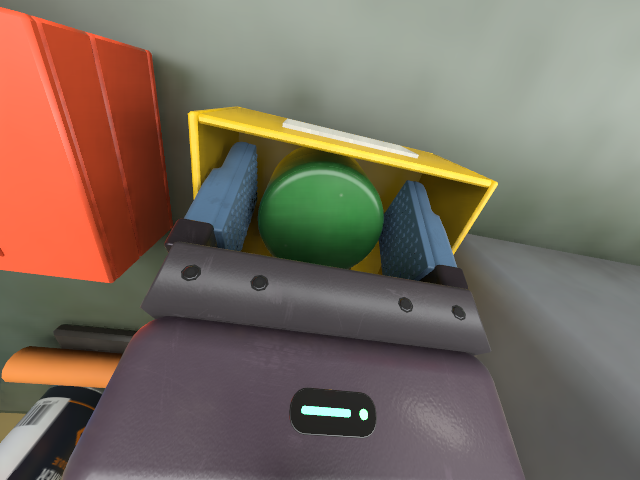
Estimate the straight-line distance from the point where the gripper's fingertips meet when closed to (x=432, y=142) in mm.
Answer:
74

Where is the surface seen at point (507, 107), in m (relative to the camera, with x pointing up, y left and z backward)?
(0.076, -0.108, -0.132)

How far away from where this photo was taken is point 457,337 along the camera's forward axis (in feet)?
0.217

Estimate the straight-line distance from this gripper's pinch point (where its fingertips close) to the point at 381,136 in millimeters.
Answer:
49

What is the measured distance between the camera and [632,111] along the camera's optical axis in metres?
0.135

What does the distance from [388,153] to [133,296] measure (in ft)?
0.752

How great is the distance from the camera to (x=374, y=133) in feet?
0.447

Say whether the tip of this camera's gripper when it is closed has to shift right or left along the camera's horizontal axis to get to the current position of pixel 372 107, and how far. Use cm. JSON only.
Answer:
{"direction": "right", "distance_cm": 2.6}

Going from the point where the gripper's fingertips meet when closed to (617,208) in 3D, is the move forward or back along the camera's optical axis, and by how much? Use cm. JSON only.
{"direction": "forward", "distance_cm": 4.1}

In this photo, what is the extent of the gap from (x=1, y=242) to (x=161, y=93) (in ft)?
0.319

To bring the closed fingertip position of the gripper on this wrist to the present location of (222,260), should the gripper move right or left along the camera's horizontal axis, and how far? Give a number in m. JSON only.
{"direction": "left", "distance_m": 0.031}

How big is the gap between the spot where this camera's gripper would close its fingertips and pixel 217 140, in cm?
5.8

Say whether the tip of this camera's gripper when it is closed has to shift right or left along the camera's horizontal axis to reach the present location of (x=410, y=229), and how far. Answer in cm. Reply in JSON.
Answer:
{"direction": "right", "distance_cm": 3.8}

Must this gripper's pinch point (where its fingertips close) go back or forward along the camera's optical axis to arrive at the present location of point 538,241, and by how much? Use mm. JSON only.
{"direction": "forward", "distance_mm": 54}

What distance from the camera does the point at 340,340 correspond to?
0.060m

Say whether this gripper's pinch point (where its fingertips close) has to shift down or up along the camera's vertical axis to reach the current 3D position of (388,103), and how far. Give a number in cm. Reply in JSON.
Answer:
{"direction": "up", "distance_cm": 4.9}

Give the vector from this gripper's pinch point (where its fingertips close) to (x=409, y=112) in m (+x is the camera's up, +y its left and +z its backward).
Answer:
(0.045, -0.048, -0.003)

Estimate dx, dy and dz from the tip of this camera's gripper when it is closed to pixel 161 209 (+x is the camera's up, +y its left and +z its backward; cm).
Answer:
(-0.9, 10.3, -1.6)

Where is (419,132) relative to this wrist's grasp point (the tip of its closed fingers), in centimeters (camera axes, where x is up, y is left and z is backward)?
(3.7, -5.6, -0.9)

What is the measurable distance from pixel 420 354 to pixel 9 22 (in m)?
0.144
